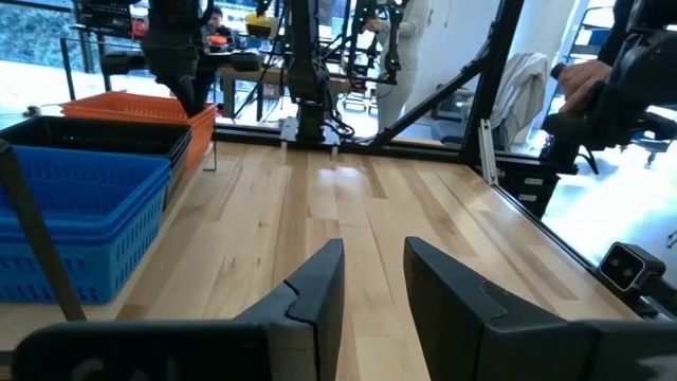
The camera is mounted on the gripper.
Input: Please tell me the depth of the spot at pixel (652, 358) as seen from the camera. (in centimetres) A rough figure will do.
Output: I'd say 4 cm.
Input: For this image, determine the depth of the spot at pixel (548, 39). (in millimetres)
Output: 3591 mm.
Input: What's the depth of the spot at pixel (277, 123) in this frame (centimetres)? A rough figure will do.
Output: Its depth is about 83 cm.
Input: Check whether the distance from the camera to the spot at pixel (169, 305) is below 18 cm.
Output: no
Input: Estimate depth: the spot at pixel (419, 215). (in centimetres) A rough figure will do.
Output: I'd say 53 cm.
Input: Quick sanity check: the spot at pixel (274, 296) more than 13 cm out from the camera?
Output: no
